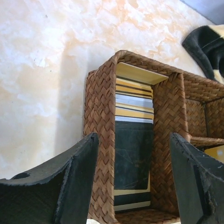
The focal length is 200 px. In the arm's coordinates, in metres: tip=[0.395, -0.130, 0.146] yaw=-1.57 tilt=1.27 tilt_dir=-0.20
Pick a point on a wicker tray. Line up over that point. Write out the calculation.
Wicker tray: at (98, 107)
Going straight down, the gripper lands at: (77, 156)
Gap right in the picture ≈ 0.005 m
Gap up in the picture ≈ 0.052 m
Picture right, in the arm's axes = (cos(yaw), sin(yaw)) = (cos(-1.57), sin(-1.57)) = (0.001, -1.000)
Picture up, in the arm's axes = (-sin(yaw), cos(yaw)) = (1.000, 0.001)
Move = gap right · picture right + gap up · picture up = 0.005 · (0.001, -1.000) + 0.052 · (1.000, 0.001) = (0.052, -0.005) m
Goal = tip + move = (0.395, -0.130) + (0.052, -0.005) = (0.447, -0.135) m
Distance to move = √(0.052² + (-0.005)²) = 0.052 m
Lined up before the move (within 0.02 m)? 0.052 ≥ 0.02, so no
